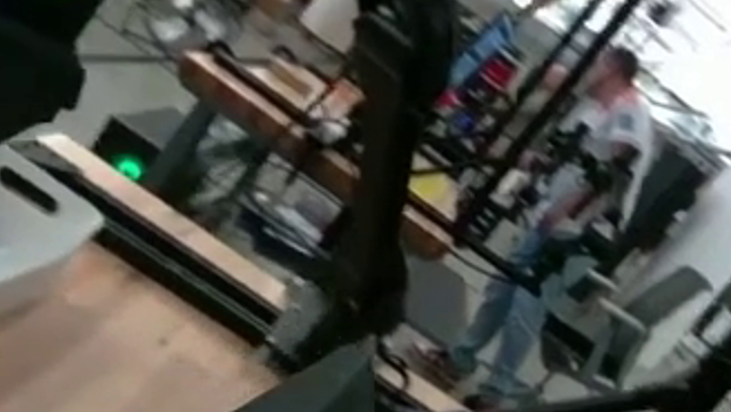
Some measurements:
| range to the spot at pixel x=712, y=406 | 718 millimetres |
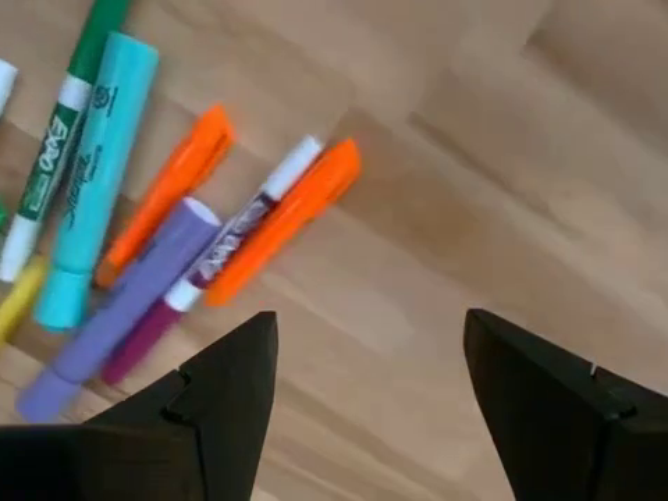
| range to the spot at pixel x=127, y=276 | 189 millimetres |
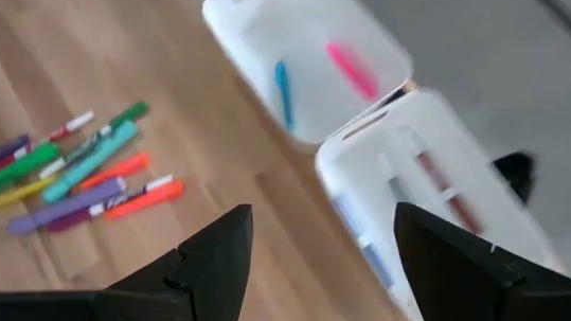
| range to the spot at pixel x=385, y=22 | 1429 millimetres |
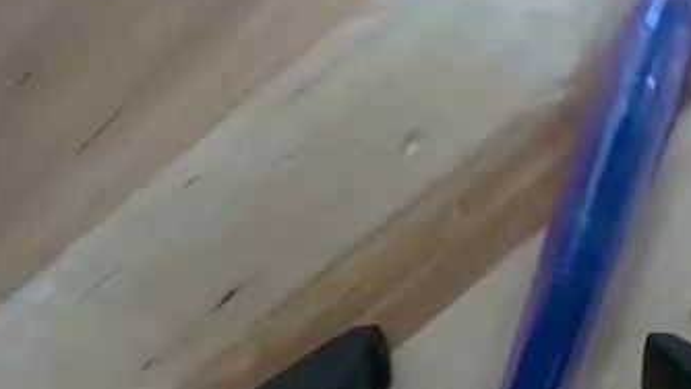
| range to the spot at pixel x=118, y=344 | 92 millimetres |
